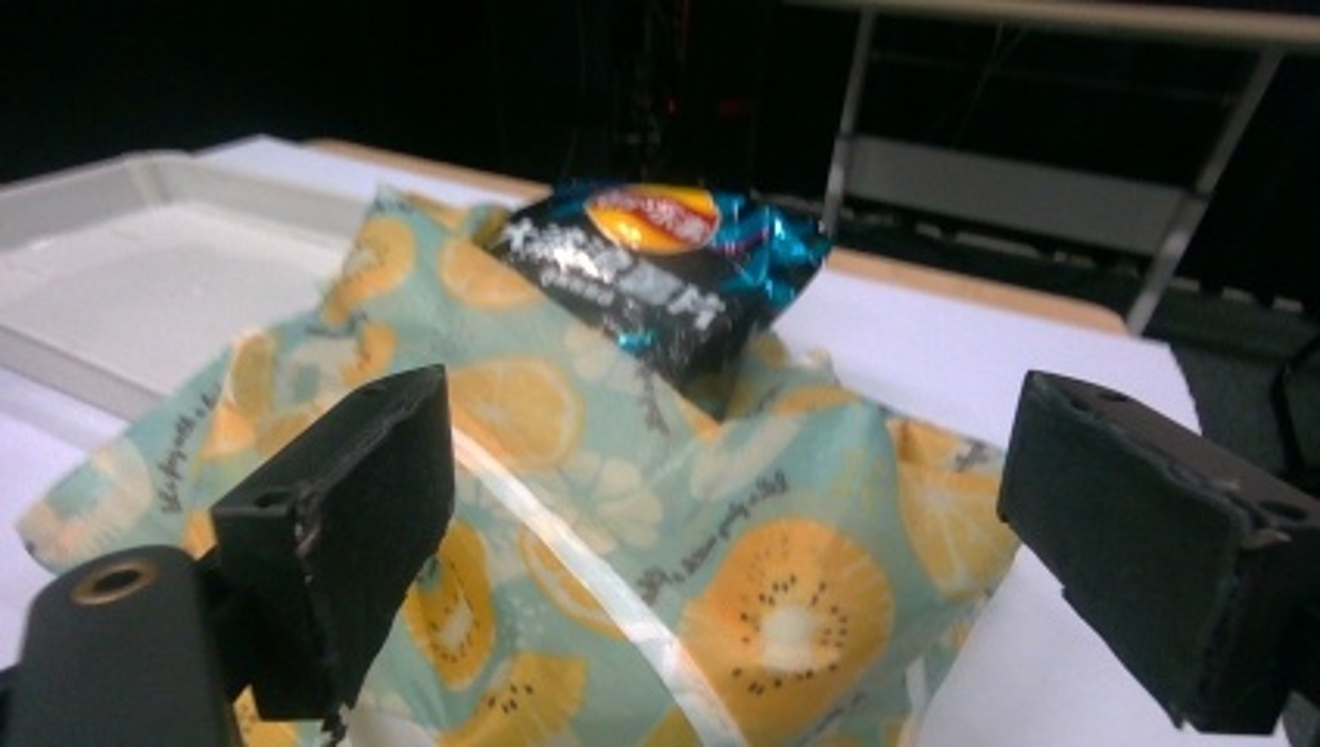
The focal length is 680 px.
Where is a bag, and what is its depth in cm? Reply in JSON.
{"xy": [624, 546], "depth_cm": 15.9}
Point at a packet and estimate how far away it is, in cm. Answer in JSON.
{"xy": [670, 272], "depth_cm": 28.7}
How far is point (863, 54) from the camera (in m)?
1.553
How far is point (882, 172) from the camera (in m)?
1.730
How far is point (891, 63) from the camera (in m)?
1.626
